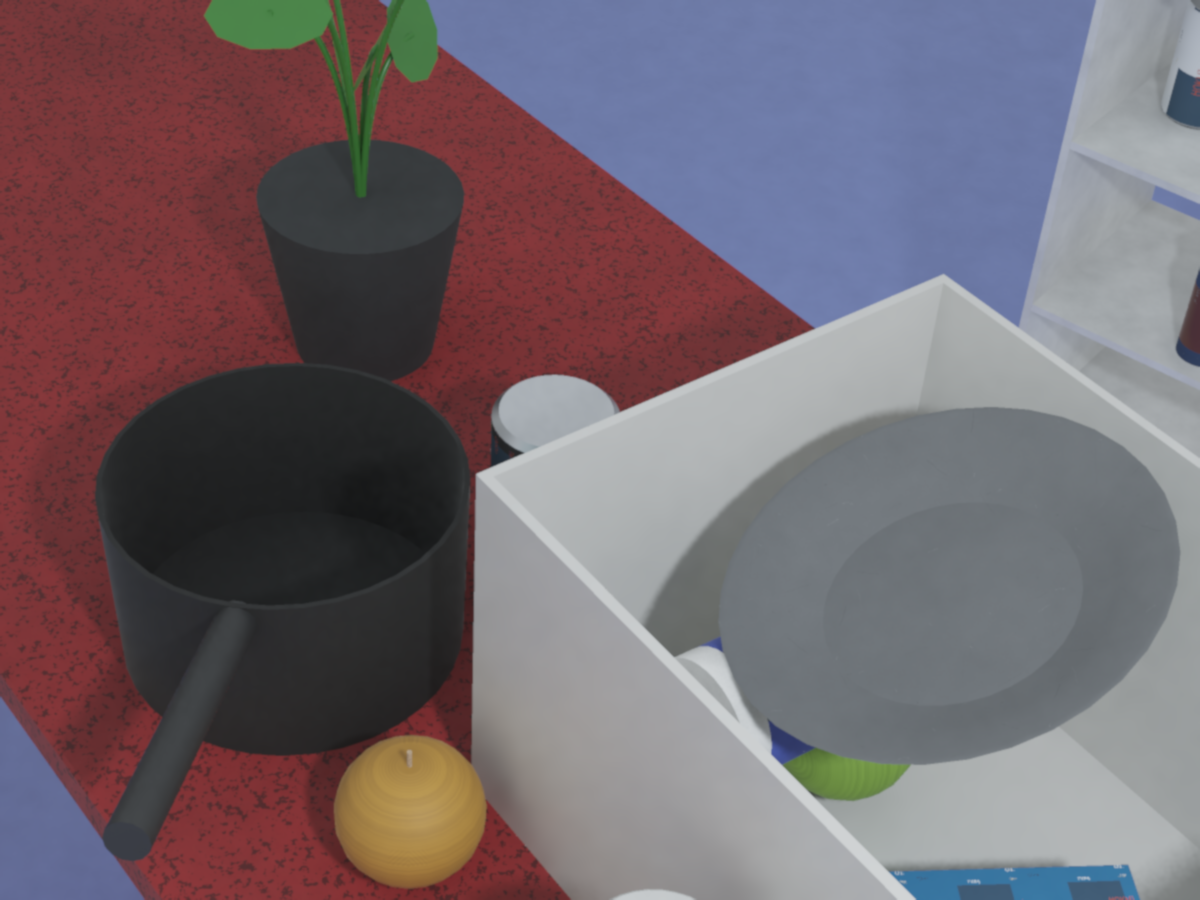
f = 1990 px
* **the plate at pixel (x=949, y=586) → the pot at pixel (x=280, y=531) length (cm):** 44.4
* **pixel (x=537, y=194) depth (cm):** 150.4
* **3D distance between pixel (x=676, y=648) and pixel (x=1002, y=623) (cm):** 24.2
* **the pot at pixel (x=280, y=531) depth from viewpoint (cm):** 120.4
